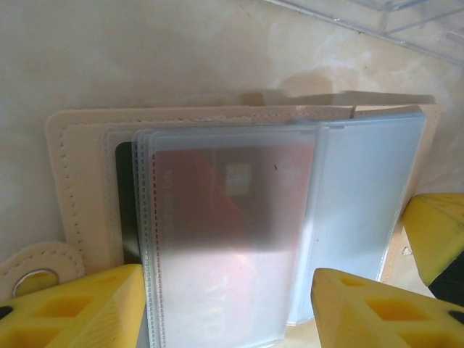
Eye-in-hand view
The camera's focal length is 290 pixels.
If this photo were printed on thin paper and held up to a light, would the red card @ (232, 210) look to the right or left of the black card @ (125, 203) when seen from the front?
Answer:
right
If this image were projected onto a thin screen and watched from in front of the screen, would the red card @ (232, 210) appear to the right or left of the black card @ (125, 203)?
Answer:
right
